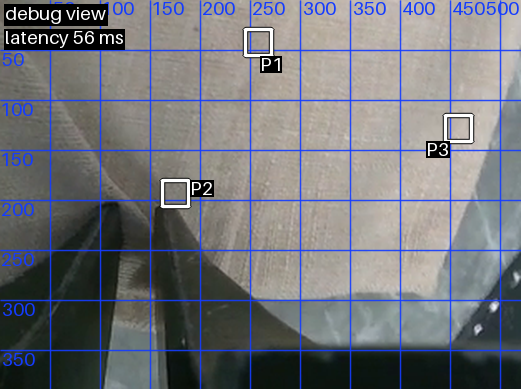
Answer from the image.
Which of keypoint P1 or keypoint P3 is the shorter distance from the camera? keypoint P1
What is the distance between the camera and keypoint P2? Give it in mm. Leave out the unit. 152
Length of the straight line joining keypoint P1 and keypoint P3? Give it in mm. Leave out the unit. 69
